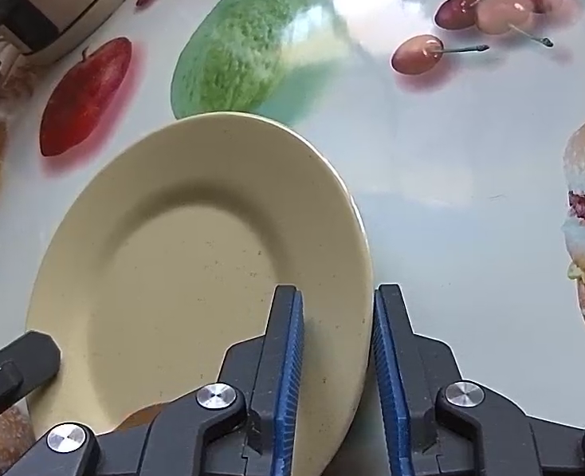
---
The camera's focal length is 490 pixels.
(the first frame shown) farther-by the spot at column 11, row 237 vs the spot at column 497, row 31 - 10.7cm.
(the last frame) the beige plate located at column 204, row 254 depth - 16.3cm.
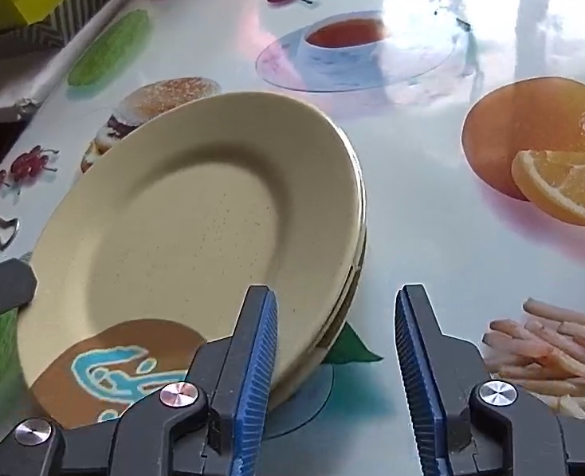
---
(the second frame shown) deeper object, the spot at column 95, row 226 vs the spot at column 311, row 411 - The spot at column 95, row 226.
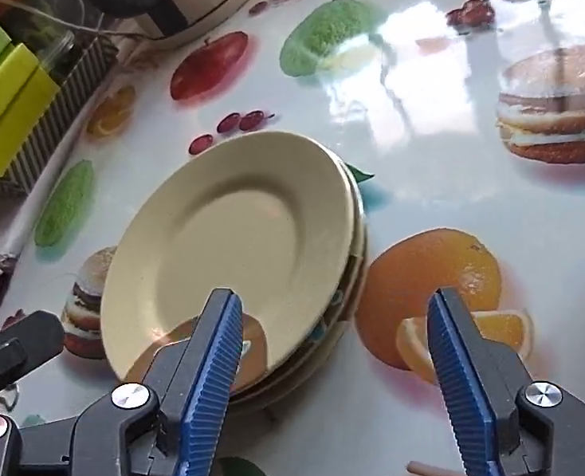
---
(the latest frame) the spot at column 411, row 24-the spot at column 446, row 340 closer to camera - The spot at column 446, row 340.
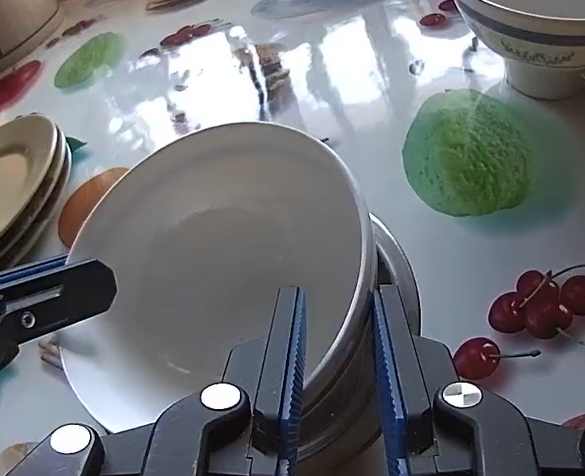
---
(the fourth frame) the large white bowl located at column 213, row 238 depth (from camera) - 17.6cm.
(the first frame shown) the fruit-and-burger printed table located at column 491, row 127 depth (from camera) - 13.7cm.
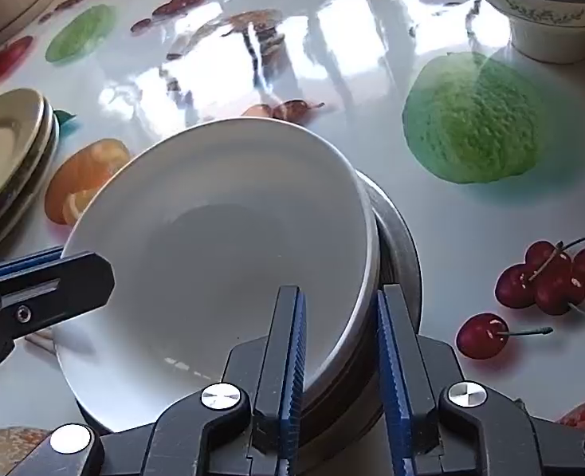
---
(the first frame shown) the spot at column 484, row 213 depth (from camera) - 13.0cm.
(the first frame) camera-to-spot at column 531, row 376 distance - 10.9cm.
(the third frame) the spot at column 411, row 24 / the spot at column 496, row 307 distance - 20.9cm.
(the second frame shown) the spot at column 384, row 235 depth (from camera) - 17.6cm.
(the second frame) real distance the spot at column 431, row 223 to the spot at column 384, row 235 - 1.8cm.
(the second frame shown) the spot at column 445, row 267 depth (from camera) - 16.0cm.
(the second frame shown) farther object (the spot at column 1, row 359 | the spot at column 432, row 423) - The spot at column 1, row 359.
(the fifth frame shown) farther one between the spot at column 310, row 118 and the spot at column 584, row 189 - The spot at column 310, row 118.
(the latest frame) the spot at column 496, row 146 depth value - 20.7cm.
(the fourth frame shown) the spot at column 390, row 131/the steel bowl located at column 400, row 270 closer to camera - The steel bowl located at column 400, row 270.
